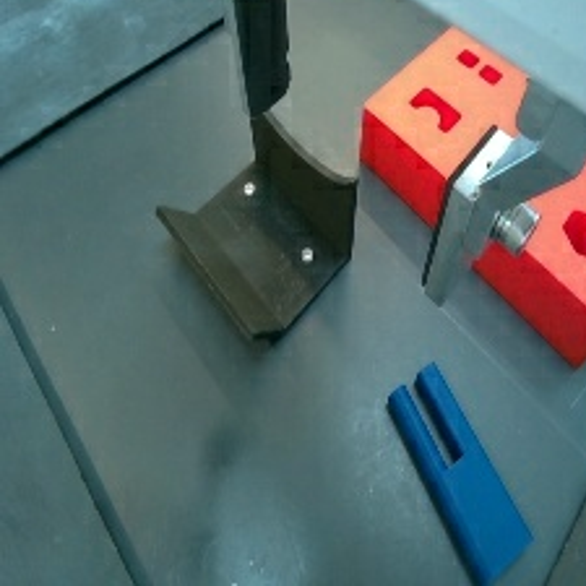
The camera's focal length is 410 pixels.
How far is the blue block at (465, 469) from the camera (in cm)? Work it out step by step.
True size ≈ 4.2 cm
Edges: (427, 490), (487, 459)
Size in the image = √((487 - 427)² + (490 - 459)²) = 68 px
Distance = focal length × true size / size in the image = 410 × 4.2 / 68 = 25.3 cm
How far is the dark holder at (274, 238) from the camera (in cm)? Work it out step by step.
True size ≈ 11.6 cm
Edges: (231, 183), (325, 283)
Size in the image = √((325 - 231)² + (283 - 183)²) = 137 px
Distance = focal length × true size / size in the image = 410 × 11.6 / 137 = 34.7 cm
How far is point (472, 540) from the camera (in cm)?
24.2
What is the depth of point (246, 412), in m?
0.289
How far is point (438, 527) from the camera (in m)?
0.259
